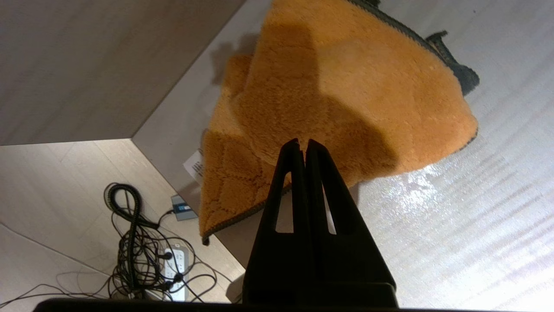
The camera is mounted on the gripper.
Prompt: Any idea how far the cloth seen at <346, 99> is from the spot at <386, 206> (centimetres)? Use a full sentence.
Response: The segment joining the cloth seen at <346, 99> and the spot at <386, 206> has a length of 10.2 centimetres.

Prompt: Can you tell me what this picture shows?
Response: A dark gripper points toward a folded orange cloth with dark edging on a pale surface, with a tangle of black cables lying off to the lower left.

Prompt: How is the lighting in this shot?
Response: Uneven, with distinct shadows and a bright glare

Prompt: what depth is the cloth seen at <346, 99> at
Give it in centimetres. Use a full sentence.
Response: The photo places the cloth seen at <346, 99> at a depth of 15.8 centimetres.

